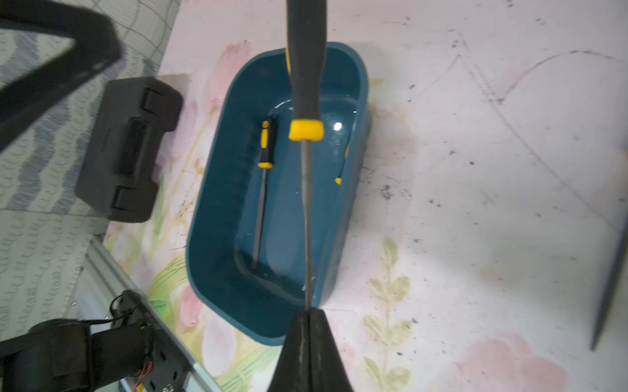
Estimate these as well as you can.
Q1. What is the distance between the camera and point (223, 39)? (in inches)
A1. I'd estimate 15.4 inches.

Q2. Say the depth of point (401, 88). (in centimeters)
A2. Close to 23.3 centimeters.

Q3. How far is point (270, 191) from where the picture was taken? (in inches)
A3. Approximately 11.2 inches.

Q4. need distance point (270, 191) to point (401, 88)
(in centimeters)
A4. The distance is about 18.0 centimeters.

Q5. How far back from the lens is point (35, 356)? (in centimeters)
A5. I'd estimate 23.3 centimeters.

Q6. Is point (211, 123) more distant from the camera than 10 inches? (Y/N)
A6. Y

